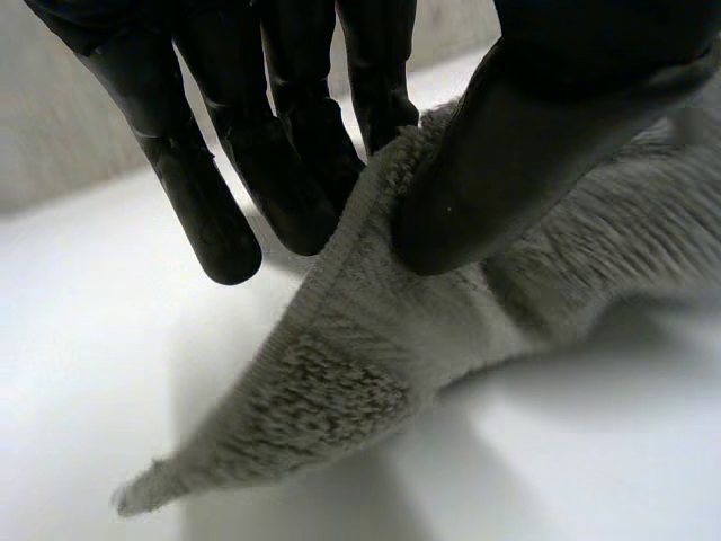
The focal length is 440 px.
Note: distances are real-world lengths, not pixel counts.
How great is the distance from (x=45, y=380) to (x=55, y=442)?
0.176 ft

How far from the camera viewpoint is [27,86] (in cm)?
52.7

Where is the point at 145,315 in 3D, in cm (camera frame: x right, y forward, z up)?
(-14.6, 29.9, -2.8)

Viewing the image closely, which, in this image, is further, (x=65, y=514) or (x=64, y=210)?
(x=64, y=210)

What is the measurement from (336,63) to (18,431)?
607 mm

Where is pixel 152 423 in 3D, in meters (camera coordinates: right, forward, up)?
(-0.109, 0.228, -0.077)

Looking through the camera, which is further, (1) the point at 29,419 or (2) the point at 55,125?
(2) the point at 55,125

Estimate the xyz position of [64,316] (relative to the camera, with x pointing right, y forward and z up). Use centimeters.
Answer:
(-21.4, 31.6, -3.0)

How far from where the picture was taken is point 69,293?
34.0 cm

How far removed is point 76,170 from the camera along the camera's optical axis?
22.92 inches

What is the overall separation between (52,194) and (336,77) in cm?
43.0

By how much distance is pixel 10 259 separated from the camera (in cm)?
43.1

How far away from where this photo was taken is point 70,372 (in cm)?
26.5

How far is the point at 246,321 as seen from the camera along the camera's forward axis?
27.4 centimetres

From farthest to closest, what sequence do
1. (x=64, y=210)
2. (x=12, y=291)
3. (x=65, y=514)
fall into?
(x=64, y=210), (x=12, y=291), (x=65, y=514)

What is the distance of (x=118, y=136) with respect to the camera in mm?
587

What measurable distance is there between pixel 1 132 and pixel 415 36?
58.7 cm

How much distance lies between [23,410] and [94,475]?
0.073 meters

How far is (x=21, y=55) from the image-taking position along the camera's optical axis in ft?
1.685

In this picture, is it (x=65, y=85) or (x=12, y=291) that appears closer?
(x=12, y=291)

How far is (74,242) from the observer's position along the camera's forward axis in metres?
0.429

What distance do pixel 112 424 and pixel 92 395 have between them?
0.029 m

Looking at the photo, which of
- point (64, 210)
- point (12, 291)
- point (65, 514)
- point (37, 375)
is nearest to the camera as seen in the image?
point (65, 514)
